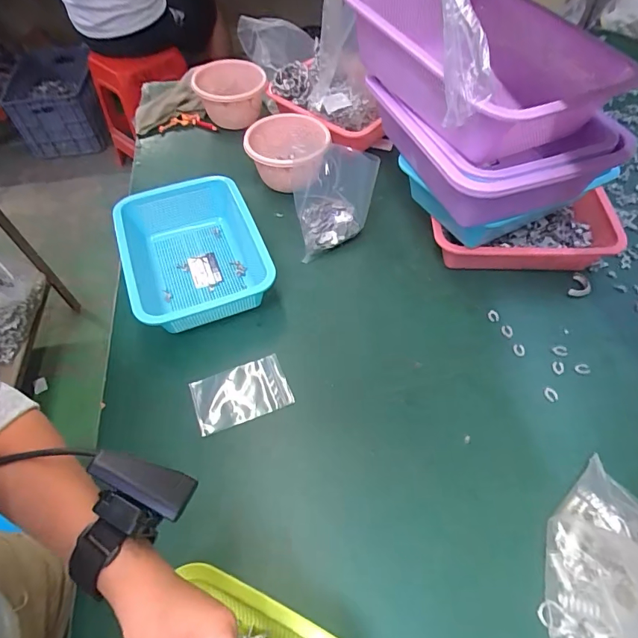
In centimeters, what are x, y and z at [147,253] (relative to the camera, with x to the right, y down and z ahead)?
(-27.3, -10.5, 68.0)

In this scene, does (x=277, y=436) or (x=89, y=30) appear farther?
(x=89, y=30)

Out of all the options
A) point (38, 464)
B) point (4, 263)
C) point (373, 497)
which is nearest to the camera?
point (38, 464)

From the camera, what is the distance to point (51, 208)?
182.9 cm

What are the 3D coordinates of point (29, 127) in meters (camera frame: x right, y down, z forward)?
(-1.215, -0.802, 1.794)

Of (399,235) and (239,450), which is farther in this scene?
(399,235)

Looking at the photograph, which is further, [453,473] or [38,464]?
[453,473]

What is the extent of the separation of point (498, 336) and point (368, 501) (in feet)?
0.95

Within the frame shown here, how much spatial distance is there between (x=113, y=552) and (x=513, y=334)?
53.9cm

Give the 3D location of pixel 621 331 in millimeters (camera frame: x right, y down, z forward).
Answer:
(423, 18, 597)

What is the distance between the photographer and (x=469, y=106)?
0.40m

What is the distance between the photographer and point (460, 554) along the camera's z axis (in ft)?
1.52

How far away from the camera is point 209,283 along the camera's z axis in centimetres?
66.0

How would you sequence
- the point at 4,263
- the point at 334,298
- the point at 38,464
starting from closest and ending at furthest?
the point at 38,464 → the point at 334,298 → the point at 4,263

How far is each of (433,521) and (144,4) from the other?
5.279 feet

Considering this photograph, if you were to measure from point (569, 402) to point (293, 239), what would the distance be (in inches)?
18.66

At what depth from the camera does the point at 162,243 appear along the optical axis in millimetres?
699

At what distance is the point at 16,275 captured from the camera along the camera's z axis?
1.08 m

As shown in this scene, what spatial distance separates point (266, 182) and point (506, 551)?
0.66 m

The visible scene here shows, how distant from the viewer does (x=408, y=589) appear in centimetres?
45.3

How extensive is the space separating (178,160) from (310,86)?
29.6 centimetres

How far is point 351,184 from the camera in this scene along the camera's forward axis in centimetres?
66.3

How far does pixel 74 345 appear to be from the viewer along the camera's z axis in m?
1.39
